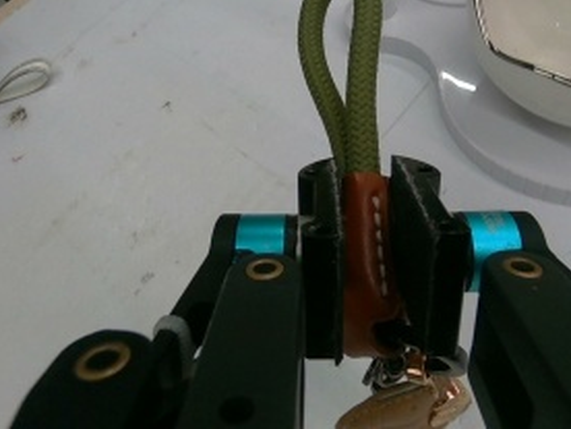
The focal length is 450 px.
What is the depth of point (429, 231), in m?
0.078
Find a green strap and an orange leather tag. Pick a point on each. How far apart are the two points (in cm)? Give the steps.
Green strap: pixel (363, 137), depth ~ 10.8 cm
Orange leather tag: pixel (371, 299), depth ~ 9.0 cm
Gap in the image plane ~ 3.4 cm
Depth gap = 10.8 - 9.0 = 1.8 cm
Distance = sqrt(gap in the image plane**2 + depth gap**2) = sqrt(3.4**2 + 1.8**2) = 3.8 cm
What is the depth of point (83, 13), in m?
0.467
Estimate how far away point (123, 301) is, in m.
0.271
